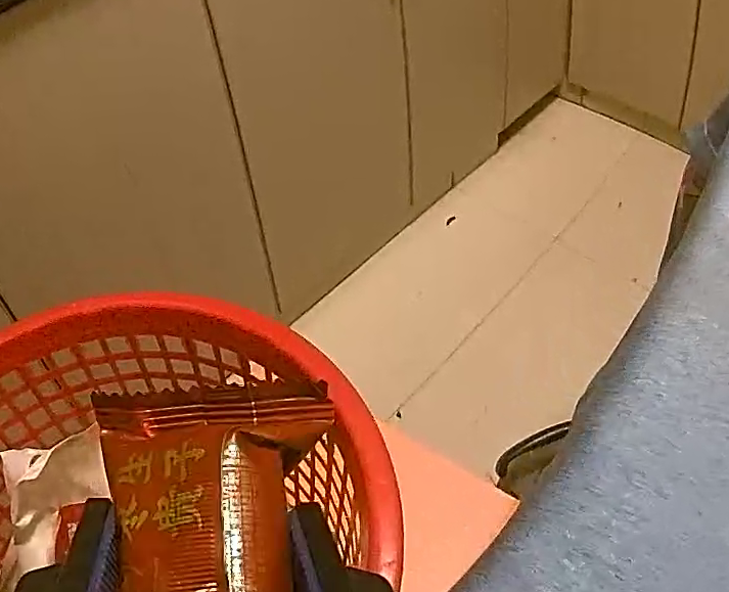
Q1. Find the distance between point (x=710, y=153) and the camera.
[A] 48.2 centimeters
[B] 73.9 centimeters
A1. A

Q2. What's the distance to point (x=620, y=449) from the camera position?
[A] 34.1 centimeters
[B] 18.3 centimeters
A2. B

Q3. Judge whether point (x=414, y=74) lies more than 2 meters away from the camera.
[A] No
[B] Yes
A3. A

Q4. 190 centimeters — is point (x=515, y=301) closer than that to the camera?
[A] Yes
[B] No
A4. A

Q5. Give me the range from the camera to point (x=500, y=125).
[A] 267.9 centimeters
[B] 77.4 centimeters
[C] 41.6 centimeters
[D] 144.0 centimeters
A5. D

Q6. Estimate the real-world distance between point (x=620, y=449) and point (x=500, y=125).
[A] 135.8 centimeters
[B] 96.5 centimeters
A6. A

